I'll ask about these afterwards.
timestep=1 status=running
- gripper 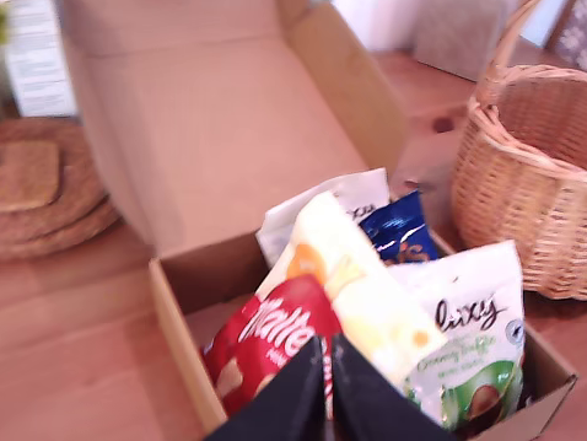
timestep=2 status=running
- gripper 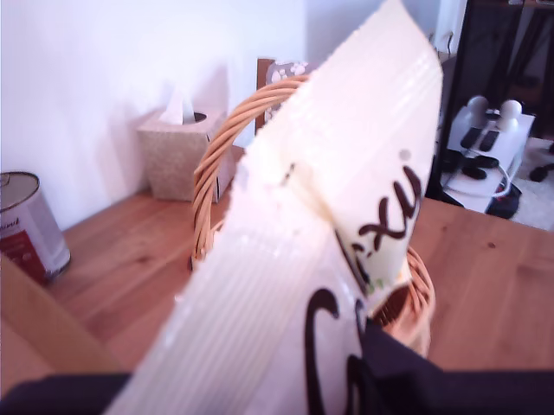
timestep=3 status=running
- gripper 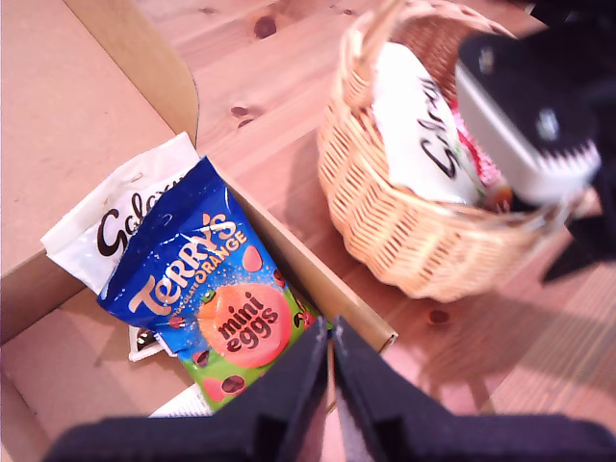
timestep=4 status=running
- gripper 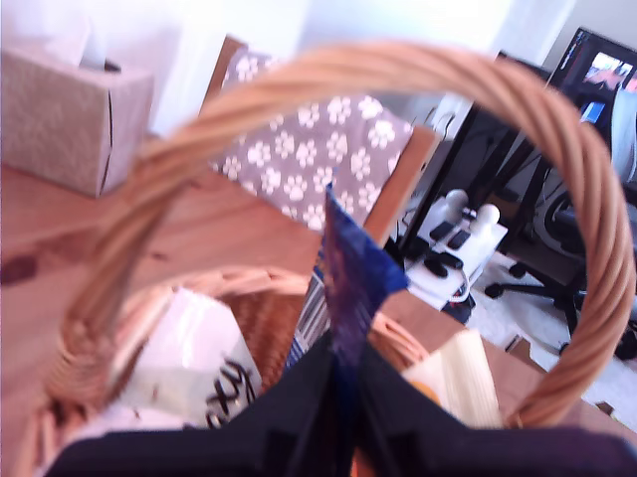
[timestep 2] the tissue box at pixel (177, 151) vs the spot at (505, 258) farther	tissue box at pixel (177, 151)
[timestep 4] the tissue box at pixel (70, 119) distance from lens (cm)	43.9
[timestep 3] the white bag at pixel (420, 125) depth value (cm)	28.2
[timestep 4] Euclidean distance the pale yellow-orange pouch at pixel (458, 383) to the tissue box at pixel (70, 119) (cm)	42.9
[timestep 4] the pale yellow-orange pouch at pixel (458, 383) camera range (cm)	20.5
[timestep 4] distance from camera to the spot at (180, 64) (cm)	65.4
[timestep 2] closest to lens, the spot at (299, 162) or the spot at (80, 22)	spot at (299, 162)
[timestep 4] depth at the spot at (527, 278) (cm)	237.8
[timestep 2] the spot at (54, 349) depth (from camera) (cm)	26.9
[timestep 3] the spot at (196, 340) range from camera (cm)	29.5
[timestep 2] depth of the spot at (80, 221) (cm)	60.6
